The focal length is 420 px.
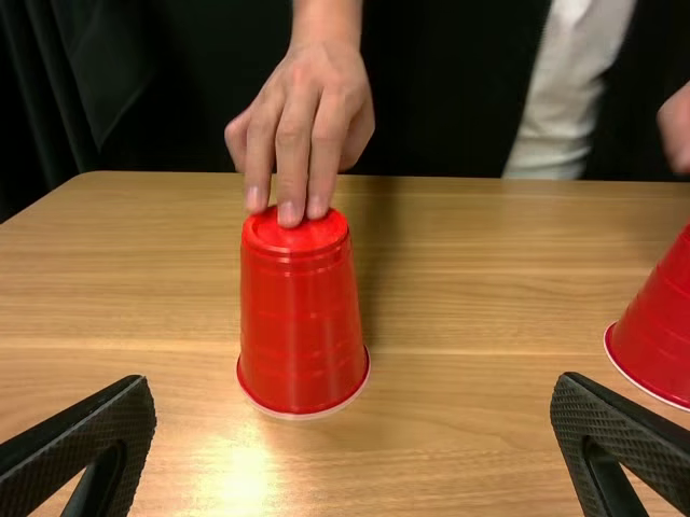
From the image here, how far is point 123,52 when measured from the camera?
583 mm

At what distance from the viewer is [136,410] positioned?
0.245 feet

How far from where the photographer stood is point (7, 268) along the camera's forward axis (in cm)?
39.8

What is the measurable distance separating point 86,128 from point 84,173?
0.09m

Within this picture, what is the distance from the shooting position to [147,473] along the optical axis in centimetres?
23.3

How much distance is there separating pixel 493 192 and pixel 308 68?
0.38m

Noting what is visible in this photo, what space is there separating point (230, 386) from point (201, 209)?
11.18 inches

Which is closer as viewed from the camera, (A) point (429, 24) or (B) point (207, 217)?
(B) point (207, 217)

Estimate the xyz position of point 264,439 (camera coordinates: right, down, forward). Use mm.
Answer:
(-50, 110, 252)

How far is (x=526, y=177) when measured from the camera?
0.65 metres

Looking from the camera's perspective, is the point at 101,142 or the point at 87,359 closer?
the point at 87,359

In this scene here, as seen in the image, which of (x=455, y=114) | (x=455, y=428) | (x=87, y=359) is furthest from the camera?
(x=455, y=114)

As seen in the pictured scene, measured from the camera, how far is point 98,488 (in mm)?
64

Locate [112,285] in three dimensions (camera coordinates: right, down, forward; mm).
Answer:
(-213, 27, 378)

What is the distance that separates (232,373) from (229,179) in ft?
1.18

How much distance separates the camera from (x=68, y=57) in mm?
588

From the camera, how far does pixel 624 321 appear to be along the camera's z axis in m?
0.32

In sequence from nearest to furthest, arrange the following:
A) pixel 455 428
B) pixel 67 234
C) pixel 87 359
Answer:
pixel 455 428 → pixel 87 359 → pixel 67 234

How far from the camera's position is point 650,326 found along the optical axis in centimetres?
29.1

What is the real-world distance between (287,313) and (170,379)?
0.385 ft

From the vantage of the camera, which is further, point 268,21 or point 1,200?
point 1,200

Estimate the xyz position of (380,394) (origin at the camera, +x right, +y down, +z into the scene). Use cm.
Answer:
(2.1, 9.3, 28.2)

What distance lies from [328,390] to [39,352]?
220mm
